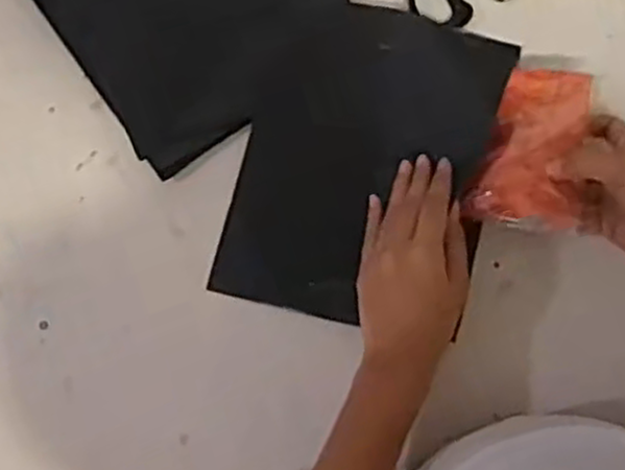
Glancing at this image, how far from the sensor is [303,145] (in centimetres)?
61.1

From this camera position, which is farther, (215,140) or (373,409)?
(215,140)

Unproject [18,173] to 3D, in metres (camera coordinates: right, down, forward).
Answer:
(-0.223, -0.048, 0.634)

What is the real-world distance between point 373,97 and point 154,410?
279 mm

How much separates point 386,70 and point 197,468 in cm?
32.0

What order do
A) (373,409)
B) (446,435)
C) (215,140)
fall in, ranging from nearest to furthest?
(373,409)
(446,435)
(215,140)

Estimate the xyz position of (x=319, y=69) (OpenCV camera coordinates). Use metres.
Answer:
(0.006, -0.128, 0.617)

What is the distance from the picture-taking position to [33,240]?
62.8 cm

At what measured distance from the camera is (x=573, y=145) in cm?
54.6

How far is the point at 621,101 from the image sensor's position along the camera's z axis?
1.975 ft

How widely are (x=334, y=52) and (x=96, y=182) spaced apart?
0.681 ft

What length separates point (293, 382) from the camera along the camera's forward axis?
58.9cm

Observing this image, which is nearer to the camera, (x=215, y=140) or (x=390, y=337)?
(x=390, y=337)

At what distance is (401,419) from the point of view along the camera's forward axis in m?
0.52

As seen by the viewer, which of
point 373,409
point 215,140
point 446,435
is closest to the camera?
point 373,409

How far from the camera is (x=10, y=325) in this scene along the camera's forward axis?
0.62 meters

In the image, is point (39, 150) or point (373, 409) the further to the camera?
point (39, 150)

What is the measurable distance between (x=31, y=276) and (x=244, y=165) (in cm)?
17.8

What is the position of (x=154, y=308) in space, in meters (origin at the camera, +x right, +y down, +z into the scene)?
(-0.115, 0.053, 0.609)

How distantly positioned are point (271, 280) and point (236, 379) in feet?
0.25

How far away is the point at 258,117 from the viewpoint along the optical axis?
0.62 metres

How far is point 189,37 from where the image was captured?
0.64 meters

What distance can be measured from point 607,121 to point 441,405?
0.775 feet
